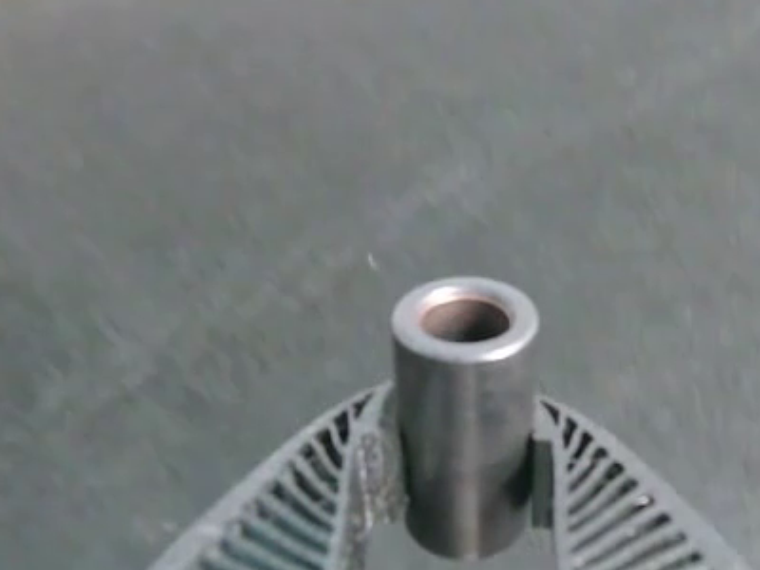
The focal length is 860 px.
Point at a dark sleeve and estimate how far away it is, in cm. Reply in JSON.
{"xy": [462, 394], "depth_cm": 11.5}
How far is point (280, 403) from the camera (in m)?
0.23
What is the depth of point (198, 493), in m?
0.22
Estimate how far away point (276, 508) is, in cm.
10.2
